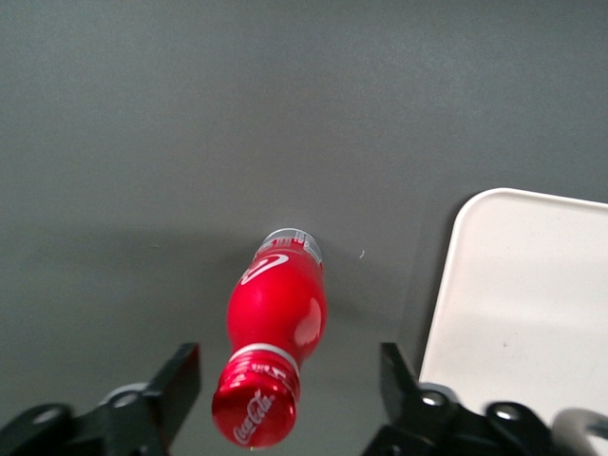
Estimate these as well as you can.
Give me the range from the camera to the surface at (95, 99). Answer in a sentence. The depth of the surface at (95, 99) is 27 centimetres.
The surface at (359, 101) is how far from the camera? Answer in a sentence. The z-distance from the camera to the surface at (359, 101) is 28 centimetres.
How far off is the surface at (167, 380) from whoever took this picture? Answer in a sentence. The distance from the camera to the surface at (167, 380) comes out to 12 centimetres.
